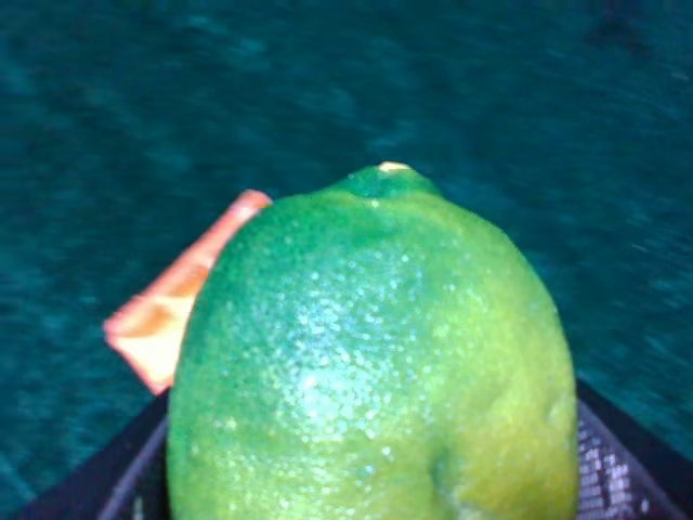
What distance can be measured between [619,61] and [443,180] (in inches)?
3.14

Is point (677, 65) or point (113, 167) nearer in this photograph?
point (677, 65)

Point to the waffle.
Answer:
(178, 294)

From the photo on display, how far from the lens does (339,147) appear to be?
26.5cm

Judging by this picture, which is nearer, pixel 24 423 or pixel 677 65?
pixel 677 65

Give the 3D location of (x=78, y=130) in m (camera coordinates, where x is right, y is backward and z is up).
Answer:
(-0.111, -0.275, 0.056)

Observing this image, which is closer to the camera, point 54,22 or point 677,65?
point 677,65

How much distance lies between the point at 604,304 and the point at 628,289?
1.1 centimetres

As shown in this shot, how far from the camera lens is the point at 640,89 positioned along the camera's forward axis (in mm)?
252

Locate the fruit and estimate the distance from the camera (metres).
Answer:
[373, 359], 0.081 metres

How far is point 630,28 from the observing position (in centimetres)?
25.2

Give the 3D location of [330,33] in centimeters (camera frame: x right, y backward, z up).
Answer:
(-0.5, -26.4, 9.3)

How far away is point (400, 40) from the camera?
0.262 meters

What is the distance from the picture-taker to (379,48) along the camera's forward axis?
0.263m

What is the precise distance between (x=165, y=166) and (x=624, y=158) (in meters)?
0.183

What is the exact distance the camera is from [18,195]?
27.8 centimetres

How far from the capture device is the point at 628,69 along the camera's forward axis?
0.252 m

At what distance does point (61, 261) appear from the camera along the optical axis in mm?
278

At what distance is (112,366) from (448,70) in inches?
7.26
